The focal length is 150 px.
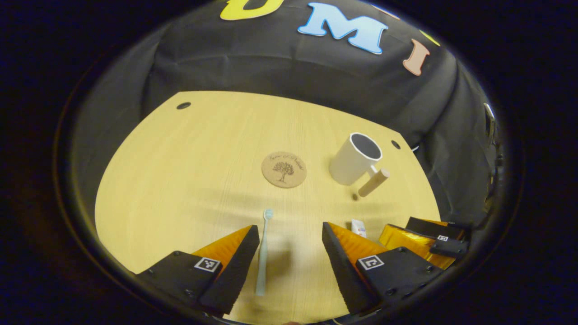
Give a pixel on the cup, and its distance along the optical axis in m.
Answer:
(354,158), 0.272 m

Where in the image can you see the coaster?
[283,169]

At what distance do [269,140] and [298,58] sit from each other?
1.693 ft

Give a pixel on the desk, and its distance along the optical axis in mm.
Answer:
(180, 171), 243 mm

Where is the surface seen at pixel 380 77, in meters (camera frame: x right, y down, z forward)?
(0.456, -0.515, 0.483)

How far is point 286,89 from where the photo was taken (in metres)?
0.630

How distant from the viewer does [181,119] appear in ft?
1.116

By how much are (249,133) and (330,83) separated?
52.2cm

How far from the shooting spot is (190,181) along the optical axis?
0.781 feet

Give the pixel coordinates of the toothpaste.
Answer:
(359, 228)

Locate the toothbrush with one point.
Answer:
(263,254)

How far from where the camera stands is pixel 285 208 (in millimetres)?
259

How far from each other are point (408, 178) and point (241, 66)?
93.4 cm

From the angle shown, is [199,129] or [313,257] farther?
[199,129]

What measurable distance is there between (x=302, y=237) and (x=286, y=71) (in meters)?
0.736

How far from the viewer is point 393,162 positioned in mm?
444

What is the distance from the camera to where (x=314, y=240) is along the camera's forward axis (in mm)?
228

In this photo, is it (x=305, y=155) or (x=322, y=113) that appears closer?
(x=305, y=155)

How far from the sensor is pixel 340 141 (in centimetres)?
43.5

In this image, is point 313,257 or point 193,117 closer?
point 313,257

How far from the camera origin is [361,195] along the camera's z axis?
29.4 cm

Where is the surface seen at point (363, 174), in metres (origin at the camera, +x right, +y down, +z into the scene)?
(0.164, 0.016, 0.294)
